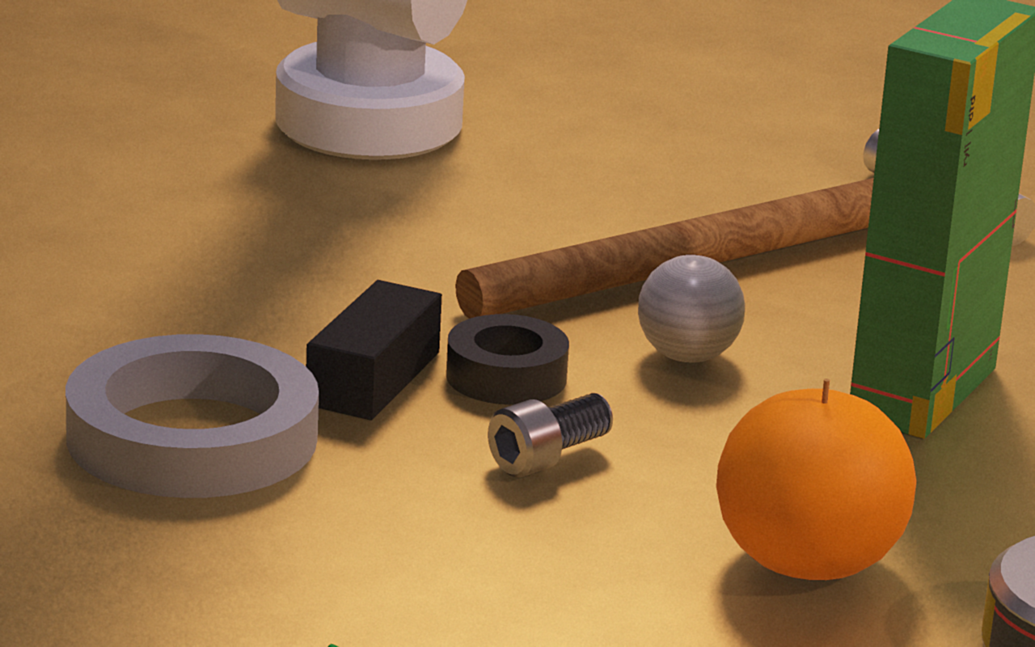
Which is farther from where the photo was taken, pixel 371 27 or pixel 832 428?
pixel 371 27

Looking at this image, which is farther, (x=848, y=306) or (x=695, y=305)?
(x=848, y=306)

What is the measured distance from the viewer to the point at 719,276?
143.1 centimetres

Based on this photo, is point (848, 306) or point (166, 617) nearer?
point (166, 617)

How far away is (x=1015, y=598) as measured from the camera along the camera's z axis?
47.27 inches

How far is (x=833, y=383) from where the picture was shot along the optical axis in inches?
56.73

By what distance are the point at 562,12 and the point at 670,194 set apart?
0.28 m

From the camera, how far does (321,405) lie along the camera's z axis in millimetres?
1389

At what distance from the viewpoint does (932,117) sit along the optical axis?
133.4 centimetres

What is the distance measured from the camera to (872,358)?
4.566 ft

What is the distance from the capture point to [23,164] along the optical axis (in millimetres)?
1627

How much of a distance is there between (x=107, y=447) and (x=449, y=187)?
0.37 metres

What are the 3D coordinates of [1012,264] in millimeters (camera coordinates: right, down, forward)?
(254, -30, 1577)

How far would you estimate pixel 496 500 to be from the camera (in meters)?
1.32

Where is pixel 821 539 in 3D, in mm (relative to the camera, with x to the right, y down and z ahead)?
(122, 86, 1235)

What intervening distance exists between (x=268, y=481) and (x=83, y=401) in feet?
0.29

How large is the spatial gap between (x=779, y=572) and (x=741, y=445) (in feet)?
0.18
